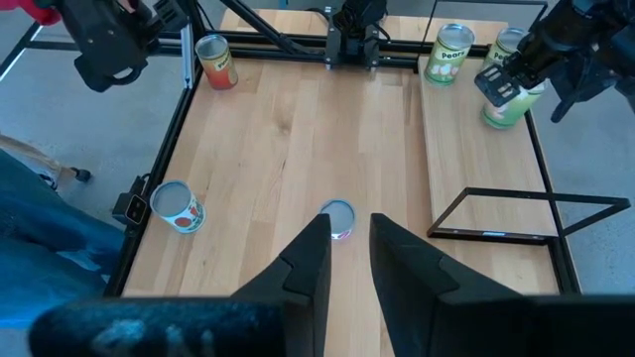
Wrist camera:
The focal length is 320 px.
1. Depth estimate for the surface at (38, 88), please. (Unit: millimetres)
about 1793 mm
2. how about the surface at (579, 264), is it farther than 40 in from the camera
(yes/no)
yes
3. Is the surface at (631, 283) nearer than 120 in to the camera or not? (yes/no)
yes
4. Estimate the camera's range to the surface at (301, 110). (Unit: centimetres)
about 71.2 cm
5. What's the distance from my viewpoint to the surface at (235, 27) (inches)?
about 33.0 in
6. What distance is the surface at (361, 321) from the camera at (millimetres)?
about 501 mm
